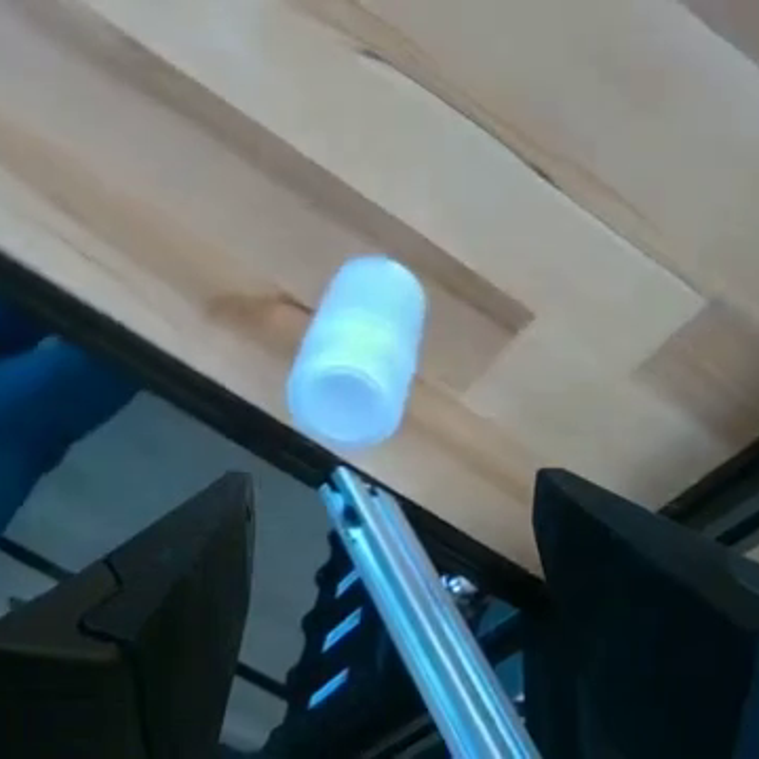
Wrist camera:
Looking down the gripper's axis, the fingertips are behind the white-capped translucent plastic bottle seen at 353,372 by 6.7 cm.
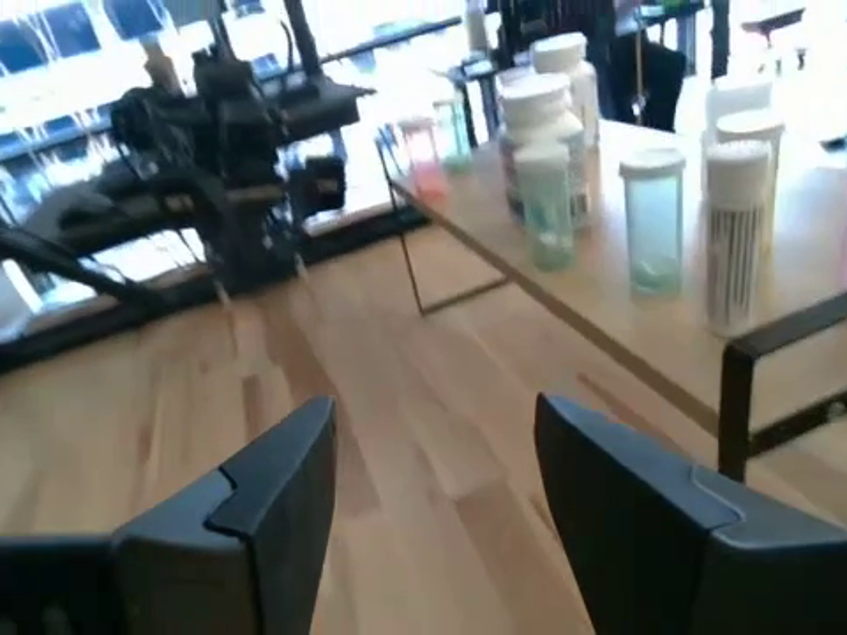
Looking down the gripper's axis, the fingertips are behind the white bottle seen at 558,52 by 36.9 cm.
